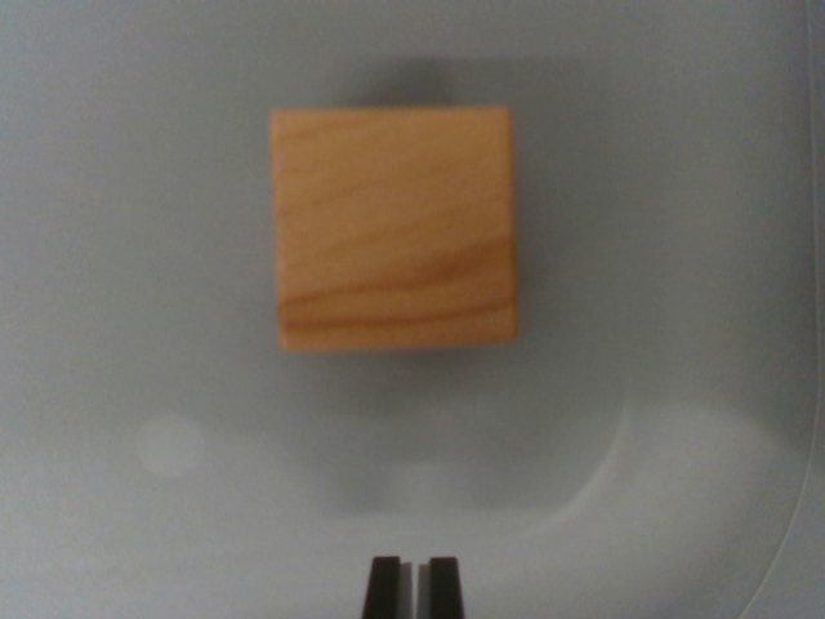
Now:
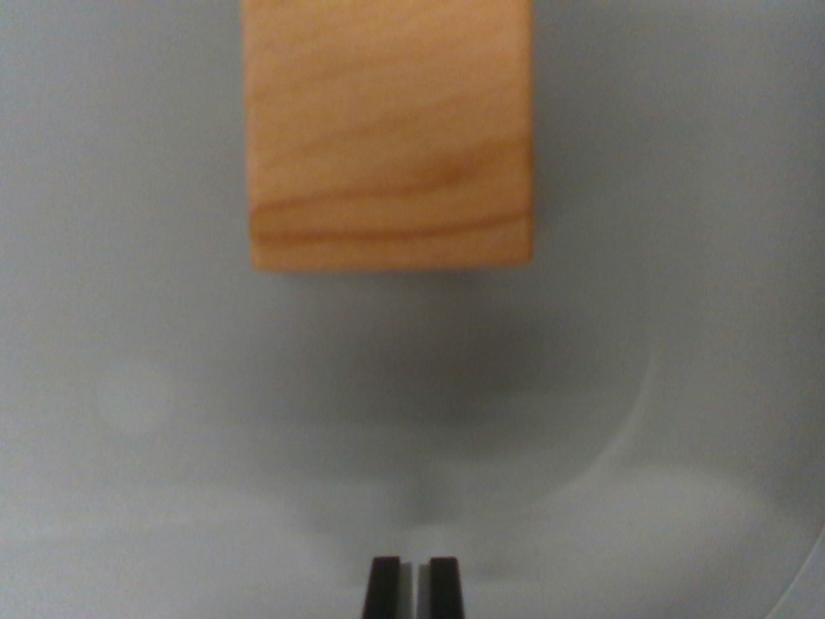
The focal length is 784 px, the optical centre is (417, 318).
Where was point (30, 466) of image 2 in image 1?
[79, 505]
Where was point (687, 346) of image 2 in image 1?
[651, 391]
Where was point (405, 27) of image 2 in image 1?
[407, 152]
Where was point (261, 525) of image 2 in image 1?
[280, 553]
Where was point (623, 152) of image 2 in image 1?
[594, 225]
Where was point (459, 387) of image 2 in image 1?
[453, 430]
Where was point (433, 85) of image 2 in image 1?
[431, 199]
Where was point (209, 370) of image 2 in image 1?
[234, 419]
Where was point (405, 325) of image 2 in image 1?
[405, 377]
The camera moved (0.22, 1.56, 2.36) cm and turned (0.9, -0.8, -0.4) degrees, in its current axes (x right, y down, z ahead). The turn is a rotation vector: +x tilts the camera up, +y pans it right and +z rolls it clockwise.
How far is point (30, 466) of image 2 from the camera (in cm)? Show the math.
Same point in image 1: (79, 505)
Lens distortion: small
With the camera's turn undone = (79, 505) rotated by (-0.9, 0.8, 0.4) degrees = (89, 515)
Disparity in x = 89 − 30 = 59 px
Pixels from centre = 89 − 417 = -328 px
Depth = (focal length × move right − pixels from centre × move ahead) ÷ disparity = (784 × 0.22 − (-328) × 2.36) ÷ 59 = (172.48 − (-774.08)) ÷ 59 = 946.56 ÷ 59 = 16.0 cm
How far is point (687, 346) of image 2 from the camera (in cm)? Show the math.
Same point in image 1: (651, 391)
Lens distortion: small
With the camera's turn undone = (651, 391) rotated by (-0.9, 0.8, 0.4) degrees = (663, 405)
Disparity in y = 405 − 346 = 59 px
Pixels from centre = 405 − 318 = 87 px
Depth = (focal length × move down − pixels from centre × move ahead) ÷ disparity = (784 × 1.56 − 87 × 2.36) ÷ 59 = (1223.04 − 205.32) ÷ 59 = 1017.72 ÷ 59 = 17.2 cm
